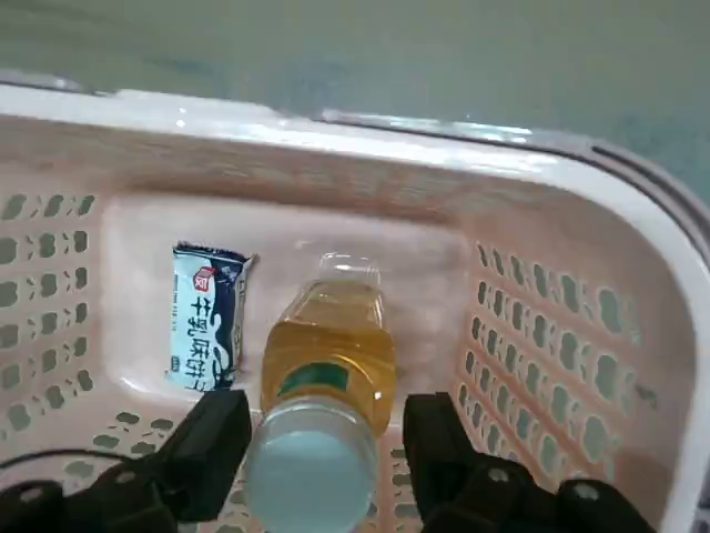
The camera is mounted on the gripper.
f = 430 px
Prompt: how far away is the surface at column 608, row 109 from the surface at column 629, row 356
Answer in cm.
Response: about 19.2 cm

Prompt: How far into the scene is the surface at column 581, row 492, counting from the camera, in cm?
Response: about 8.8 cm

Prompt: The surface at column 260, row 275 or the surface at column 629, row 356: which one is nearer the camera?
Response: the surface at column 629, row 356

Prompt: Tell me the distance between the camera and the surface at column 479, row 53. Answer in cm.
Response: about 25.5 cm

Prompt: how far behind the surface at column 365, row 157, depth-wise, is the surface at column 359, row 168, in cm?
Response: about 2.2 cm

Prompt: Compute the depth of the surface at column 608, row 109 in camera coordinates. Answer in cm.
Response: about 25.8 cm

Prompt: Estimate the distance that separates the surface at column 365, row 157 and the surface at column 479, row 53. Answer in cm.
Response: about 19.4 cm

